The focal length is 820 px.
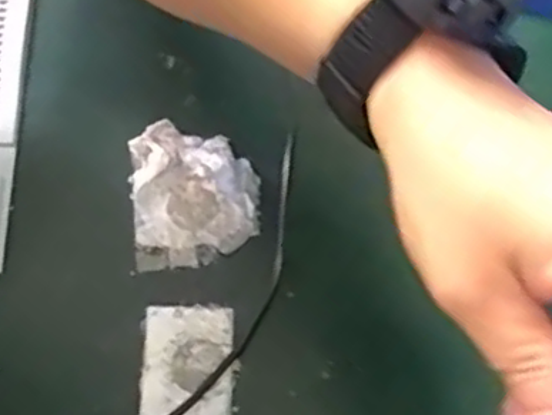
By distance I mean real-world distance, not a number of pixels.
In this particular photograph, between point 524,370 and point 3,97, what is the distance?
253 millimetres

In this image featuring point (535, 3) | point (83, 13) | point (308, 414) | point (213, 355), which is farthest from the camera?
point (83, 13)

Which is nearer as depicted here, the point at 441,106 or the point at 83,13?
the point at 441,106

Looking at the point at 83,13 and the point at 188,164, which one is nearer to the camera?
the point at 188,164

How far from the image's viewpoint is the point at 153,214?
35.1 centimetres

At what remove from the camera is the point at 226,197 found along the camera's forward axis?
1.164 feet

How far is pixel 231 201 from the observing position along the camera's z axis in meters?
0.35

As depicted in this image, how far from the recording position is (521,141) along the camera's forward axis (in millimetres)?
222

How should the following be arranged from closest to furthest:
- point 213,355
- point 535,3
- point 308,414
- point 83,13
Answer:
point 535,3
point 213,355
point 308,414
point 83,13

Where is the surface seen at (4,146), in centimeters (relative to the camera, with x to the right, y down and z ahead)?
(-11.8, -2.7, 35.6)

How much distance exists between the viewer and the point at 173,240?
34.8cm

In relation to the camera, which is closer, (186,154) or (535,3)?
(535,3)

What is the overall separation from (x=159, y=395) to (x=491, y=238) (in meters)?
0.17

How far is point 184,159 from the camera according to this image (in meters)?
0.36

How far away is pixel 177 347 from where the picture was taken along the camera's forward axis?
33.3 cm

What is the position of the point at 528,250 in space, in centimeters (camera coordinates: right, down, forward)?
(6.2, 1.0, 20.4)

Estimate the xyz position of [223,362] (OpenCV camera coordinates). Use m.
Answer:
(-0.021, 0.063, 0.332)

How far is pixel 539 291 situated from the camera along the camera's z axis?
0.21 m

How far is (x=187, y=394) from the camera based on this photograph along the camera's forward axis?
1.071 ft

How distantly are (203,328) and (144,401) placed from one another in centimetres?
3.7

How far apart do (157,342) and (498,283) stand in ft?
0.53

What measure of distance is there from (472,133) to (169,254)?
16.1 cm
